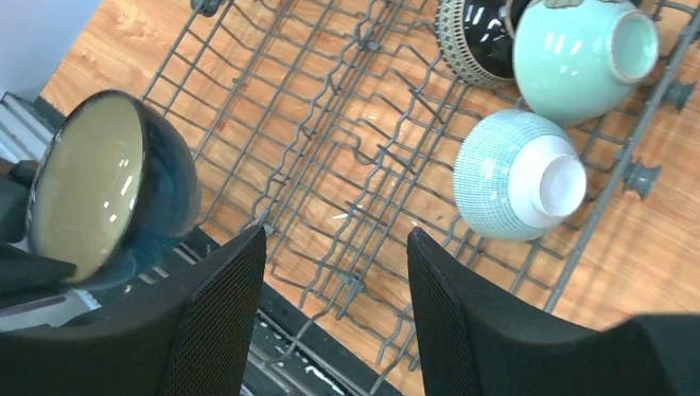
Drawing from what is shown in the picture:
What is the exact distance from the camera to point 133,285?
555 millimetres

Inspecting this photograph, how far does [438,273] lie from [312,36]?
1.616 ft

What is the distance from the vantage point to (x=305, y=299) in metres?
0.47

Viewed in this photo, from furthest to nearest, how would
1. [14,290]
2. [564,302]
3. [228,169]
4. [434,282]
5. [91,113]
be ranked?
[228,169] → [564,302] → [91,113] → [14,290] → [434,282]

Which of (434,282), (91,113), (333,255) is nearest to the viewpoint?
(434,282)

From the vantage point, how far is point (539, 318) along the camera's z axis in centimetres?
7.8

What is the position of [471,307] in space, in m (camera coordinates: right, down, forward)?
(0.022, 0.020, 0.083)

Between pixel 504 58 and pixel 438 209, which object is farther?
pixel 438 209

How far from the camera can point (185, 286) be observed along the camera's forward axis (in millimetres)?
95

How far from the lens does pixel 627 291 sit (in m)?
0.38

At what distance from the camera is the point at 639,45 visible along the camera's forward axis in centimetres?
33.1

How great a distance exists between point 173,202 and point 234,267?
0.17m

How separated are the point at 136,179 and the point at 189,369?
0.19m

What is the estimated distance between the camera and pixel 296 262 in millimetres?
488

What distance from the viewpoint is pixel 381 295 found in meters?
0.45

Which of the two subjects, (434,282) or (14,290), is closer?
(434,282)

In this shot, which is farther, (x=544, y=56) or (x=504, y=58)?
(x=504, y=58)

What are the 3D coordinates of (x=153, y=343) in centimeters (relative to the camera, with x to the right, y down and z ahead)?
(-2.8, 2.1, 6.6)

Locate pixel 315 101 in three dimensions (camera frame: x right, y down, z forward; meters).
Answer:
(-0.039, -0.110, 0.516)

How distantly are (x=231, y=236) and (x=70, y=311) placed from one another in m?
0.25

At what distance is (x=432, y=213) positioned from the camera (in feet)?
1.47

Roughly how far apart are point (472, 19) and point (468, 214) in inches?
6.35

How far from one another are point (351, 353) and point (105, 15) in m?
0.63
